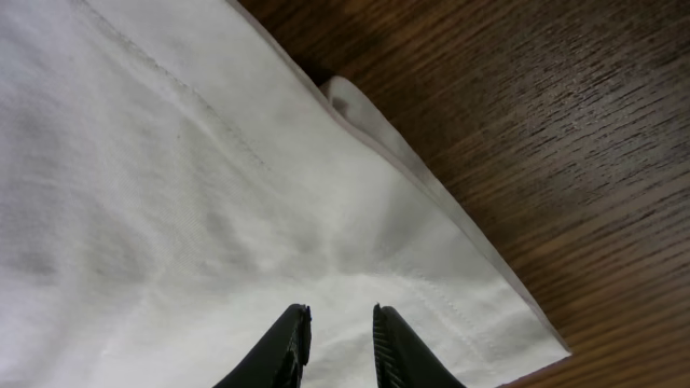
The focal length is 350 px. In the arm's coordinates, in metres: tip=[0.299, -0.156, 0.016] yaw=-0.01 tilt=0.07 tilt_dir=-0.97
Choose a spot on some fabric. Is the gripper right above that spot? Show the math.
Fabric: pixel (207, 206)
Going straight down, the gripper lands at: (338, 264)
Offset right in the image ≈ -0.040 m
Offset up in the image ≈ 0.022 m
Image right, in the arm's axes = (cos(yaw), sin(yaw)) = (cos(-0.01), sin(-0.01)) = (1.000, -0.010)
Image up, in the arm's axes = (-sin(yaw), cos(yaw)) = (0.010, 1.000)
Move = offset right · image right + offset up · image up = -0.040 · (1.000, -0.010) + 0.022 · (0.010, 1.000) = (-0.040, 0.022) m
New position = tip + move = (0.299, -0.156) + (-0.040, 0.022) = (0.259, -0.134) m
Length of the move = √((-0.040)² + 0.022²) = 0.046 m
Lined up (within 0.02 m)? 0.046 ≥ 0.02, so no
